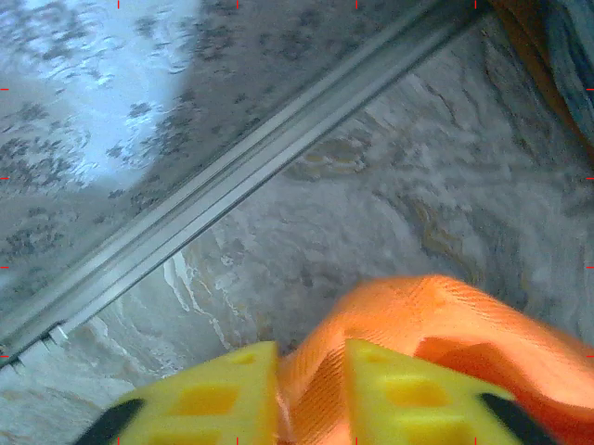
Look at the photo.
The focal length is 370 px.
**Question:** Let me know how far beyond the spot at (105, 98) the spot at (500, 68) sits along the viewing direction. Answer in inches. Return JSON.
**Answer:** {"answer_in": 4.1}

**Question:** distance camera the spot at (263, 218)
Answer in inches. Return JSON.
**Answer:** {"answer_in": 10.8}

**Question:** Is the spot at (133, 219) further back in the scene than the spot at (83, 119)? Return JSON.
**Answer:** {"answer": true}

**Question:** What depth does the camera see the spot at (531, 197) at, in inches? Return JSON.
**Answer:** {"answer_in": 10.7}

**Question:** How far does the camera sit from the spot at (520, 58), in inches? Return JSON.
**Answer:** {"answer_in": 11.1}

